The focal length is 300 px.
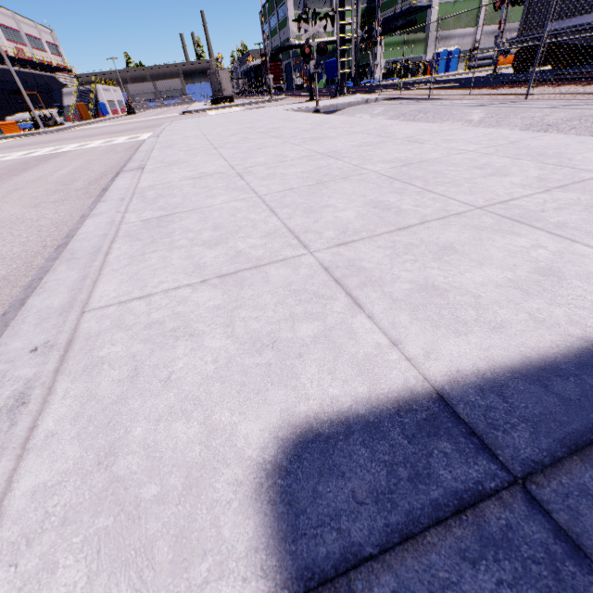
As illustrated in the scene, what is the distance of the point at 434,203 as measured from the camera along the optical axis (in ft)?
7.25

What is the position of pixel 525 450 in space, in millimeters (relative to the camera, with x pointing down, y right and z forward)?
(396, 588, 760)

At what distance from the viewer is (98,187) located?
5270 mm

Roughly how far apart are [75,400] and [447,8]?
6108cm

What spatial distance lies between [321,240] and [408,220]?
626mm

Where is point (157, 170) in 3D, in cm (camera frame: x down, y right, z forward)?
(-191, -210, 450)

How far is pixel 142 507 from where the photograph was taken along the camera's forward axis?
750 millimetres

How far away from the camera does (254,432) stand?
34.8 inches

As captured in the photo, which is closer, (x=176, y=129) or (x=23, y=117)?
(x=176, y=129)

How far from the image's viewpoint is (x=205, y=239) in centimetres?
212

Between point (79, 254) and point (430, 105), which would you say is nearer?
point (79, 254)

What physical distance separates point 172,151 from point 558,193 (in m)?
6.35

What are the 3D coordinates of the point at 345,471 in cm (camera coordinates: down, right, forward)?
(45, 13, 77)

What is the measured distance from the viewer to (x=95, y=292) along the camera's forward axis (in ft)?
5.49

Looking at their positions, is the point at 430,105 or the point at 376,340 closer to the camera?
the point at 376,340

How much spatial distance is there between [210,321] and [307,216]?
1271mm

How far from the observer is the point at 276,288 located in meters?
1.50

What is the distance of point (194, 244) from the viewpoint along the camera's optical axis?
2.08m

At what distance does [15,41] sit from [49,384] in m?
72.5

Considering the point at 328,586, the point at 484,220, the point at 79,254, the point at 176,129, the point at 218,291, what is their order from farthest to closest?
the point at 176,129, the point at 79,254, the point at 484,220, the point at 218,291, the point at 328,586

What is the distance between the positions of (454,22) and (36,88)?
206ft

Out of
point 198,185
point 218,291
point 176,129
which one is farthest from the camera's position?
point 176,129

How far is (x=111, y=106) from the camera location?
58188mm
